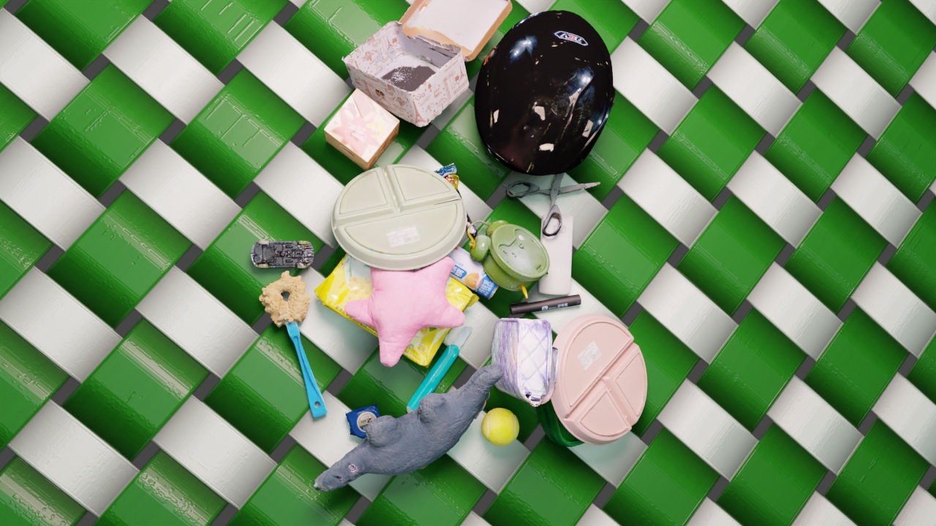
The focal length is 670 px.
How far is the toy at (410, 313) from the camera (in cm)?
109.1
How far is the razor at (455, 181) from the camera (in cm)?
120.9
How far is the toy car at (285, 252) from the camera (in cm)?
115.2
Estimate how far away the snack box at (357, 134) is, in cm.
116.5
